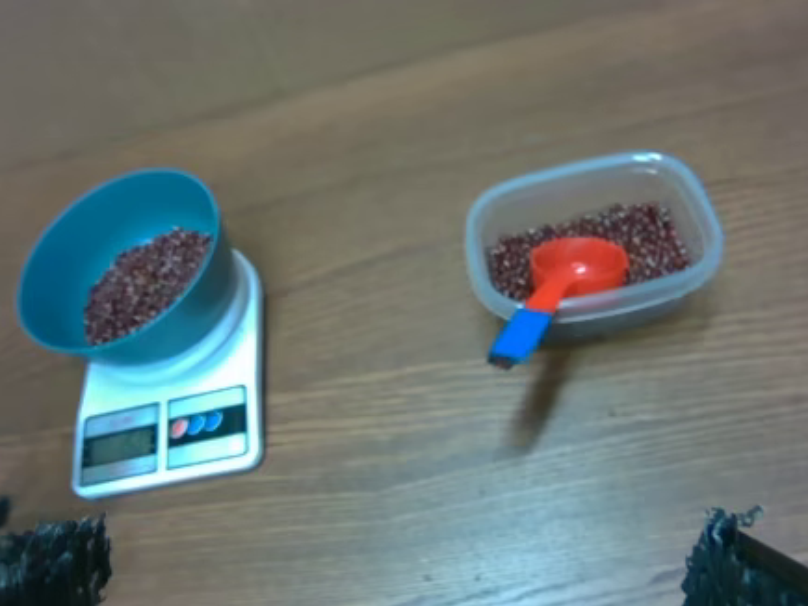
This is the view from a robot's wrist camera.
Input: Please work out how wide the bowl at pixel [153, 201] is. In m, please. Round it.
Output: 0.17
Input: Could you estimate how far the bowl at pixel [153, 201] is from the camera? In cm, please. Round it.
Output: 50
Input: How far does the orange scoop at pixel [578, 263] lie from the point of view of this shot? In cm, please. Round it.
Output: 42
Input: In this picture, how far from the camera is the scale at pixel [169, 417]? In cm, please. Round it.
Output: 46
